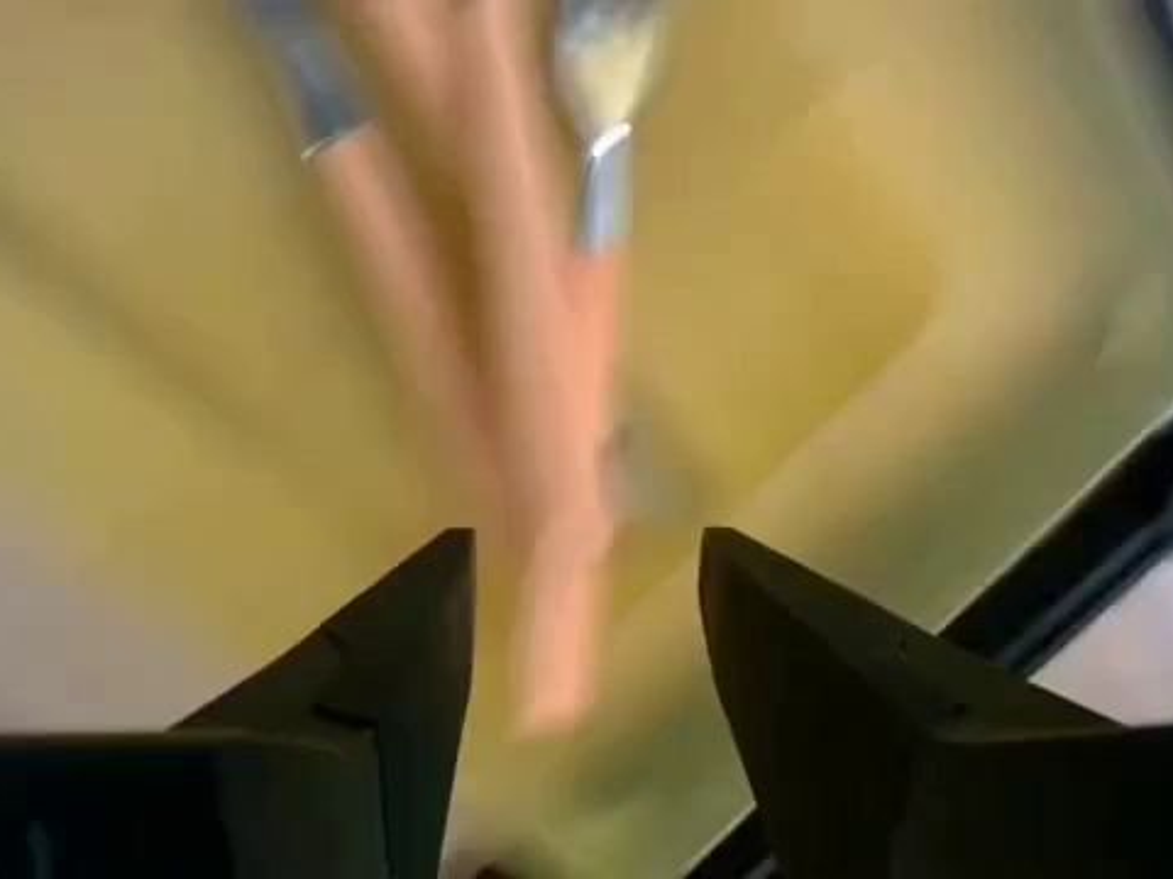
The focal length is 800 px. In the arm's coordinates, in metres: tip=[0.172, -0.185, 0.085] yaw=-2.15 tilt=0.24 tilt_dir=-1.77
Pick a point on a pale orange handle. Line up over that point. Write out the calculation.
Pale orange handle: pixel (358, 162)
Going straight down, the gripper lands at: (503, 428)
Gap right in the image ≈ -0.030 m
Gap up in the image ≈ 0.058 m
Image right, in the arm's axes = (cos(yaw), sin(yaw)) = (cos(-2.15), sin(-2.15)) = (-0.547, -0.837)
Image up, in the arm's axes = (-sin(yaw), cos(yaw)) = (0.837, -0.547)
Move = gap right × image right + gap up × image up = -0.030 × (-0.547, -0.837) + 0.058 × (0.837, -0.547) = (0.065, -0.007) m
Target = tip + move = (0.172, -0.185) + (0.065, -0.007) = (0.237, -0.192) m
Distance to move = √(0.065² + (-0.007)²) = 0.065 m
Lined up to begin with (within 0.02 m)? 0.065 ≥ 0.02, so no
